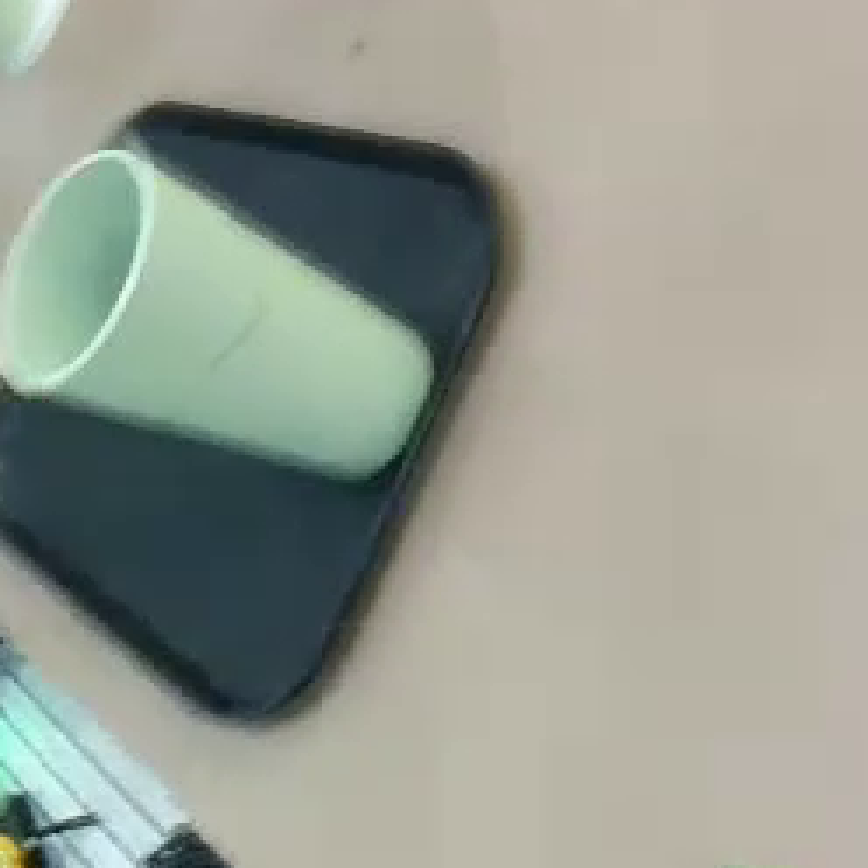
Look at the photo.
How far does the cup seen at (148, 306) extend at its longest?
7 in end to end.
